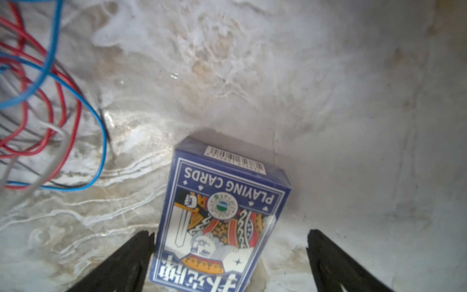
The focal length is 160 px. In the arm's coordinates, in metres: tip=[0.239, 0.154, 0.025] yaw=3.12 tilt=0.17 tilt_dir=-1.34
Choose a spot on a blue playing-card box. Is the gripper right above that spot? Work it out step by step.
Blue playing-card box: pixel (222, 214)
Going straight down, the gripper lands at: (231, 238)
Error right in the image ≈ -0.004 m
Error up in the image ≈ 0.018 m
Image right, in the arm's axes = (cos(yaw), sin(yaw)) = (cos(3.12), sin(3.12)) = (-1.000, 0.022)
Image up, in the arm's axes = (-sin(yaw), cos(yaw)) = (-0.022, -1.000)
Move = error right × image right + error up × image up = -0.004 × (-1.000, 0.022) + 0.018 × (-0.022, -1.000) = (0.004, -0.018) m
New position = tip + move = (0.239, 0.154) + (0.004, -0.018) = (0.243, 0.136) m
Distance to move = √(0.004² + (-0.018)²) = 0.018 m
Lined up (within 0.02 m)? 0.018 < 0.02, so yes
